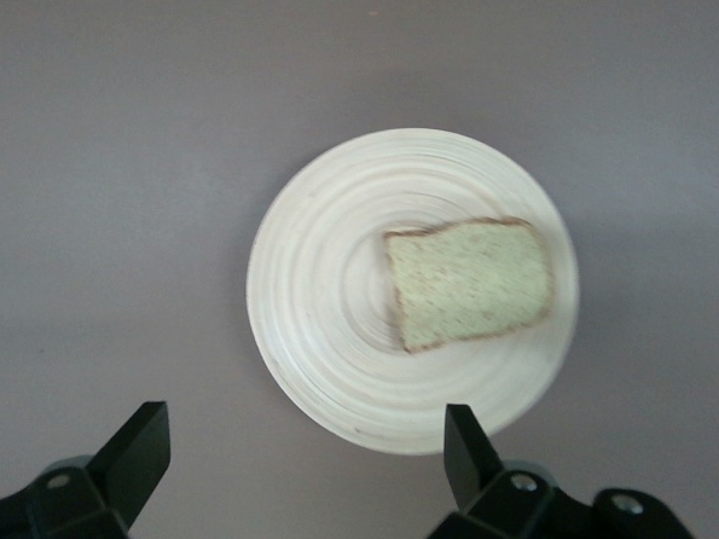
<question>As the picture shows it, must the bread be moved right or left so that it lines up with the unmoving gripper?</question>
<answer>left</answer>
<question>Is the plate seen at (320, 291) within a 40 cm straight-line reach from the fingertips of the gripper? Write 1 for yes and 0 for no.</question>
<answer>1</answer>
<question>Can you tell me whether moving the gripper 12 cm forward would leave its fingertips short of the bread? Write 1 for yes and 0 for no.</question>
<answer>1</answer>
